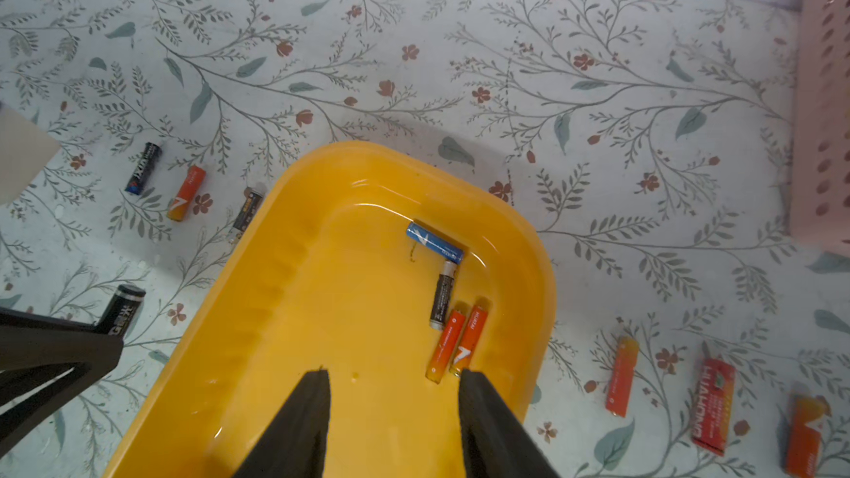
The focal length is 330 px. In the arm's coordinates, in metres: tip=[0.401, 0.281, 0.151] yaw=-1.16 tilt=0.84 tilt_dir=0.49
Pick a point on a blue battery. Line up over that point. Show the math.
Blue battery: pixel (434, 243)
Spot straight below the gripper: (412, 364)
Gap right in the image ≈ 0.017 m
Gap up in the image ≈ 0.073 m
Image right, in the arm's axes = (cos(yaw), sin(yaw)) = (cos(-1.16), sin(-1.16)) = (0.399, -0.917)
Image up, in the arm's axes = (-sin(yaw), cos(yaw)) = (0.917, 0.399)
Move = gap right × image right + gap up × image up = 0.017 × (0.399, -0.917) + 0.073 × (0.917, 0.399) = (0.074, 0.014) m
Target = tip + move = (0.401, 0.281) + (0.074, 0.014) = (0.475, 0.295) m
Length of the move = √(0.074² + 0.014²) = 0.075 m
Lined up before moving (within 0.02 m)? 0.075 ≥ 0.02, so no
